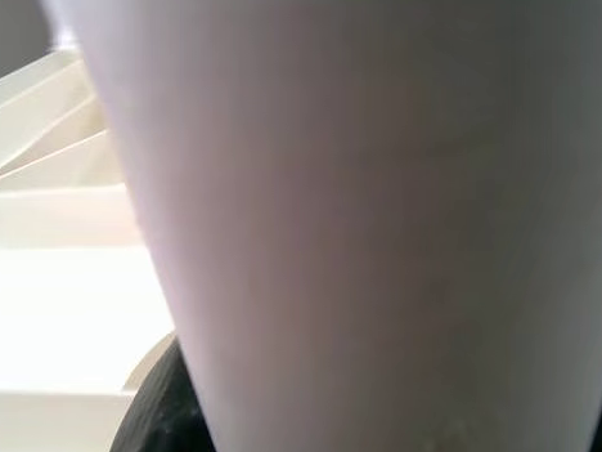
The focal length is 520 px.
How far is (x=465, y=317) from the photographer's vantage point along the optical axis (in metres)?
0.05

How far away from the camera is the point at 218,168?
0.160 feet

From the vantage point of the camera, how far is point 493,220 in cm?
4.7

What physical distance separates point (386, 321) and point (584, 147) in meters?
0.03

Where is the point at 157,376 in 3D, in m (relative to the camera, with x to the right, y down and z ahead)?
(-0.018, 0.019, 0.068)

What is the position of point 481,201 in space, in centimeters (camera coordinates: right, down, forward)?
(1.6, -0.2, 4.6)

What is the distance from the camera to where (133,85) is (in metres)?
0.05

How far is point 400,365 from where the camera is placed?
0.177 ft

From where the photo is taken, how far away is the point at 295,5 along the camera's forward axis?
0.04 metres

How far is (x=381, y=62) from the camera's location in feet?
0.14

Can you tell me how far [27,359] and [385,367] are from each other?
0.21 metres

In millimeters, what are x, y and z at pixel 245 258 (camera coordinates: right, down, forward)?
(-5, 3, 52)

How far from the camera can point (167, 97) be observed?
1.89 inches

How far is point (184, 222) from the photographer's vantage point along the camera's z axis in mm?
54

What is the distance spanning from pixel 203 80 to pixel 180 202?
14mm
